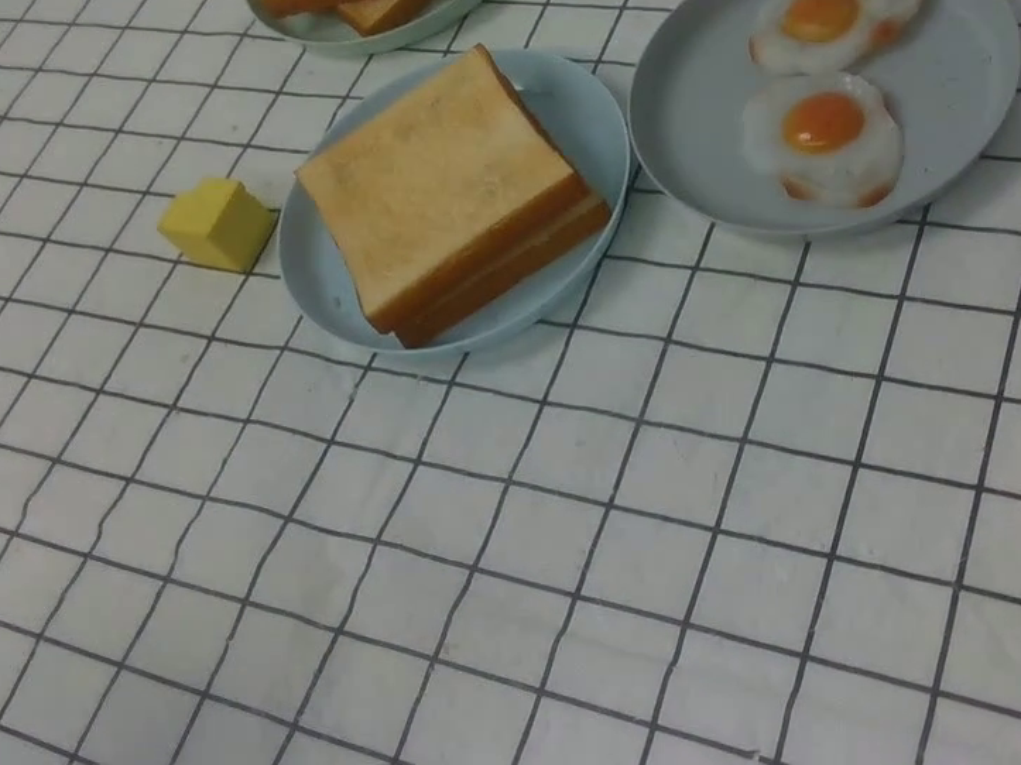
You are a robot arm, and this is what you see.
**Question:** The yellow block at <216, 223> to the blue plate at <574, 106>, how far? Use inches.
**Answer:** 7 in.

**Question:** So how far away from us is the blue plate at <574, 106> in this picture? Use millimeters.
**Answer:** 660 mm.

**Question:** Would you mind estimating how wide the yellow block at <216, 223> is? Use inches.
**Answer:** 2 in.

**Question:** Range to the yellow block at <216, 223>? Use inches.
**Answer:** 25 in.

